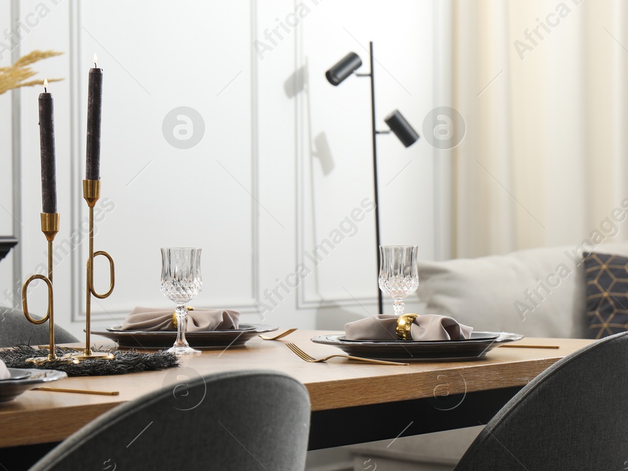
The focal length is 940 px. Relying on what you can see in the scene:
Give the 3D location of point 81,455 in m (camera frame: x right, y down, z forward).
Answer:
(-0.17, 0.16, 0.67)

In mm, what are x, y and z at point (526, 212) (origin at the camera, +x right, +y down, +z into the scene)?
(881, -96, 3923)

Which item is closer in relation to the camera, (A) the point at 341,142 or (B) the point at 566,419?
(B) the point at 566,419

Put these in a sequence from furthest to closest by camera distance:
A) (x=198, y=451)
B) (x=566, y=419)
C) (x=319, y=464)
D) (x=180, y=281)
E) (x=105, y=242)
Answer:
(x=319, y=464) → (x=105, y=242) → (x=180, y=281) → (x=566, y=419) → (x=198, y=451)

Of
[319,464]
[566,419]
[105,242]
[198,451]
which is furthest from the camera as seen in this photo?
[319,464]

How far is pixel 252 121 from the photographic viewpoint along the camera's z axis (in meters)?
3.24

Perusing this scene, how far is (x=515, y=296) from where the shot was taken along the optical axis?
3166mm

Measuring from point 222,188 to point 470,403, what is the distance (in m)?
1.99

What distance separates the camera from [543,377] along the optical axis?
1002 mm

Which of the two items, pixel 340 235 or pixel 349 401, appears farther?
pixel 340 235

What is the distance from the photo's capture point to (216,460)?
710 millimetres

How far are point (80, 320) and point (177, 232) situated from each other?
440 mm

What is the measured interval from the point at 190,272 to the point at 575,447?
63 centimetres

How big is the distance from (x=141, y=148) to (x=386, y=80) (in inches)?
48.7

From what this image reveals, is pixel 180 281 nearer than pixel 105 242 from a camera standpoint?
Yes

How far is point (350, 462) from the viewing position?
345 cm

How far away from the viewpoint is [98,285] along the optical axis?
9.22ft

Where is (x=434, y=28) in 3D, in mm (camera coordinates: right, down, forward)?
(511, -880, 4034)

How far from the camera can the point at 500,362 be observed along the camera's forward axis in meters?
1.27

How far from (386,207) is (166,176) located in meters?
1.09

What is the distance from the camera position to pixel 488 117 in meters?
4.03

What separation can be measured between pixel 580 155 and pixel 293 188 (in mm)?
1229

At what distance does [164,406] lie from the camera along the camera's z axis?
2.24 feet
